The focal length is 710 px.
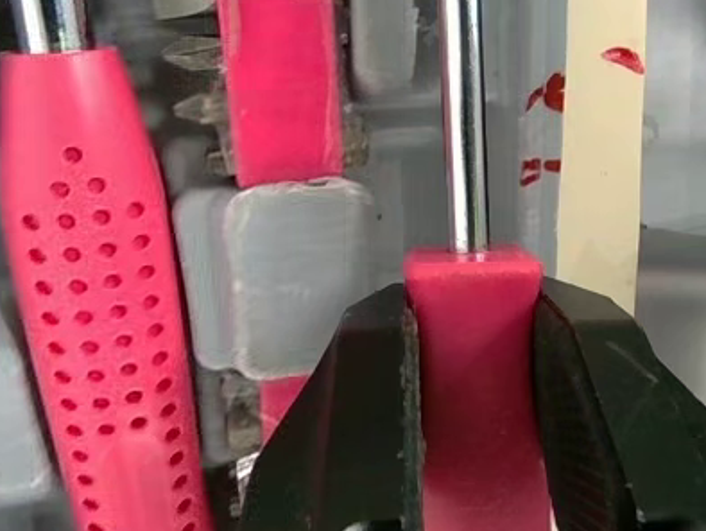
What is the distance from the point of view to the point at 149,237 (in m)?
0.10

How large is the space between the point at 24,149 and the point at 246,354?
42mm

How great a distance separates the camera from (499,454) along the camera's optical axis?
9.3 cm

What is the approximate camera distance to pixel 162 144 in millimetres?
104

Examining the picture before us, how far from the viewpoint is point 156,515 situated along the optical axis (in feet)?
0.38

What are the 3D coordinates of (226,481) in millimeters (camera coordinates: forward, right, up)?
(124, -21, -37)

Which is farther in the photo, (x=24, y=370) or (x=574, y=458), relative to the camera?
(x=24, y=370)

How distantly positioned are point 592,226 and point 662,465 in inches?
3.36

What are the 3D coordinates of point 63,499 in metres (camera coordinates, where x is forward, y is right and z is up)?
(0.120, -0.047, -0.038)

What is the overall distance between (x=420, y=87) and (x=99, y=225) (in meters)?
0.05

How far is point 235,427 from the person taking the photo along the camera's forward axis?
118 mm

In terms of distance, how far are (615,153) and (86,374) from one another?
102mm

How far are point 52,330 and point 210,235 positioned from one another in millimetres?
25

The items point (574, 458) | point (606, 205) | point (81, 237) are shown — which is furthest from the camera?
point (606, 205)

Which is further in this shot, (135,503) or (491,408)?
(135,503)

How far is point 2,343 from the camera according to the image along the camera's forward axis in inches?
4.28

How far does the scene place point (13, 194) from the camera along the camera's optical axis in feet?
0.31

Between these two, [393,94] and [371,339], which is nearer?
[371,339]

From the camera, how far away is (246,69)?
0.10 meters

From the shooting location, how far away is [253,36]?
9.4cm

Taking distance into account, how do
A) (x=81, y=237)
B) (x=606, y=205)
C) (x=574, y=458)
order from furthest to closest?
(x=606, y=205) → (x=81, y=237) → (x=574, y=458)

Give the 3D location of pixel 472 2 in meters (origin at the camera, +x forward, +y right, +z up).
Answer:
(0.091, 0.016, 0.035)

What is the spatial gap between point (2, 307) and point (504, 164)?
79 millimetres
